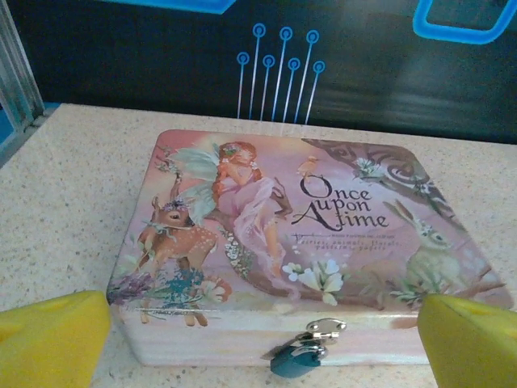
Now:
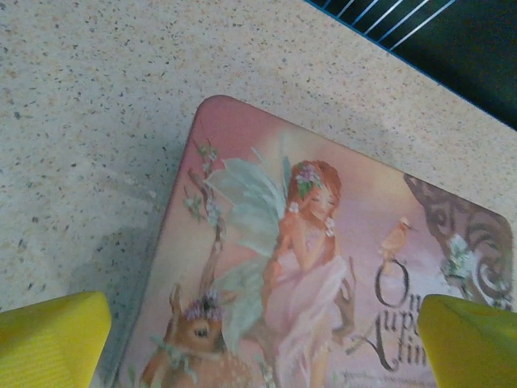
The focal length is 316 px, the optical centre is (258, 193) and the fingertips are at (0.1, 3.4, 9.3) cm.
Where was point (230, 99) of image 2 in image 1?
[176, 130]
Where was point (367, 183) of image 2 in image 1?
[275, 145]
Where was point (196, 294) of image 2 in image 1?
[168, 200]
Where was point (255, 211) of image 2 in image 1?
[199, 164]
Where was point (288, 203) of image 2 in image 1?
[221, 159]
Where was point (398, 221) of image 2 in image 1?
[307, 158]
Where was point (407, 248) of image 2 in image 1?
[320, 169]
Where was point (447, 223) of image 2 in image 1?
[348, 154]
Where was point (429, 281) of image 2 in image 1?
[348, 182]
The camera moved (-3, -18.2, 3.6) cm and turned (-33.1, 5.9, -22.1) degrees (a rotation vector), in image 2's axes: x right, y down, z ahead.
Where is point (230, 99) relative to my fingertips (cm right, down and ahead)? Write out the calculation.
Match in image 1: (176, 130)
Lens distortion: small
With the camera's turn undone = (176, 130) rotated by (33.1, -5.9, 22.1) degrees = (188, -173)
Shift in y = -173 - 99 = -272 px
Pixels from centre = -173 - 193 = -366 px
Depth = (focal length × move down - pixels from centre × move ahead) / shift = (316 × (-18.2) - (-366) × 3.6) / (-272) = (-5751.2 - (-1317.6)) / (-272) = -4433.6 / (-272) = 16.3 cm
Right of the camera = (x - centre x) × depth / focal length = (230 - 258) × 16.3 / 316 = -1.4 cm
Down from the camera = (y - centre y) × depth / focal length = (99 - 193) × 16.3 / 316 = -4.8 cm
From the fingertips = (right, down, depth) - fingertips = (-1.4, -4.8, 16.3) - (0.1, 3.4, 9.3) = (-1.5, -8.2, 7.0) cm
Would the fingertips close on that exact spot? no
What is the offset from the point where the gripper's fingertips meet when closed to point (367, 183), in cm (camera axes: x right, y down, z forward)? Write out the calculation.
Match in image 1: (275, 145)
Lens distortion: small
With the camera's turn undone = (275, 145) rotated by (33.1, -5.9, 22.1) degrees = (307, -74)
Shift in y = -74 - 183 = -257 px
Pixels from centre = -74 - 193 = -267 px
Depth = (focal length × move down - pixels from centre × move ahead) / shift = (316 × (-18.2) - (-267) × 3.6) / (-257) = (-5751.2 - (-961.2)) / (-257) = -4790 / (-257) = 18.6 cm
Right of the camera = (x - centre x) × depth / focal length = (367 - 258) × 18.6 / 316 = 6.4 cm
Down from the camera = (y - centre y) × depth / focal length = (183 - 193) × 18.6 / 316 = -0.6 cm
From the fingertips = (right, down, depth) - fingertips = (6.4, -0.6, 18.6) - (0.1, 3.4, 9.3) = (6.3, -4.0, 9.3) cm
Would the fingertips close on that exact spot? no
